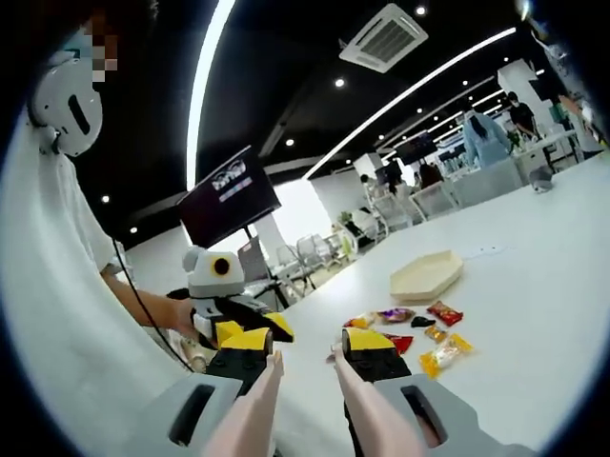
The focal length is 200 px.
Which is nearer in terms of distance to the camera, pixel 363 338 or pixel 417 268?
pixel 363 338

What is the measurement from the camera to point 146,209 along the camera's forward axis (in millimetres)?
2994

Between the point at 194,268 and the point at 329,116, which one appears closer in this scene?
the point at 194,268

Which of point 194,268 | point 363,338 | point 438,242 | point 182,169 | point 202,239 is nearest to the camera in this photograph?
point 363,338

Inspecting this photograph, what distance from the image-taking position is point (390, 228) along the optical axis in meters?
2.460

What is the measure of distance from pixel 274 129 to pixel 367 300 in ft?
11.324

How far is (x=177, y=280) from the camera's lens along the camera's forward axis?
371.8cm

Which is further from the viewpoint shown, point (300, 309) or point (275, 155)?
point (275, 155)

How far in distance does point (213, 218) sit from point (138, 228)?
13.701 ft

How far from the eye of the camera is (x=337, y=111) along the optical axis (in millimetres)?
3328

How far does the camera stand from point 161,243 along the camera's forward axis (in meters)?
3.817

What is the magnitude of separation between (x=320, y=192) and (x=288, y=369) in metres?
5.739

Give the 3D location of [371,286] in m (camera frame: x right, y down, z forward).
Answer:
(0.205, 0.165, 0.626)

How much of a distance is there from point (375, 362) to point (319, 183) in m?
6.119

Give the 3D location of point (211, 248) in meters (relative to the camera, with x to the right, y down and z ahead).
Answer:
(-0.559, 0.069, 1.059)

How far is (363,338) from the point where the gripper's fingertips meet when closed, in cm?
4.2

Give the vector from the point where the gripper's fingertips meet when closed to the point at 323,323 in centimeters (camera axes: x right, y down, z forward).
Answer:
(3.0, 18.8, 39.6)

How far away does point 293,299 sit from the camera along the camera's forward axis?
2.614 m

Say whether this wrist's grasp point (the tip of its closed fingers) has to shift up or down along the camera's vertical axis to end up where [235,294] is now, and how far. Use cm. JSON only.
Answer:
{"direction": "down", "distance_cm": 2.6}

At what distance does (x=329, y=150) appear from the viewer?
4976mm

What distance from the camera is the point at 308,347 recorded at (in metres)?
0.426

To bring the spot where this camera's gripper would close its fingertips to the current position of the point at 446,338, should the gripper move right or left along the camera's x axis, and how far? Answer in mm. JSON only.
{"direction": "right", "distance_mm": 204}

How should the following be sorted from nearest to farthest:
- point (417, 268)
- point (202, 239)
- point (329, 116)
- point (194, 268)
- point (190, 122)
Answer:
1. point (194, 268)
2. point (417, 268)
3. point (202, 239)
4. point (190, 122)
5. point (329, 116)

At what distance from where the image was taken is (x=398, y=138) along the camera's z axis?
5.422 meters

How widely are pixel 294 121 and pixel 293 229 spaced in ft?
9.392

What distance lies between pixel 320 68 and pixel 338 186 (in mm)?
4311

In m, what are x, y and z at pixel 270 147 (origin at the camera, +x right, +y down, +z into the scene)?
(-0.762, -1.755, 3.659)
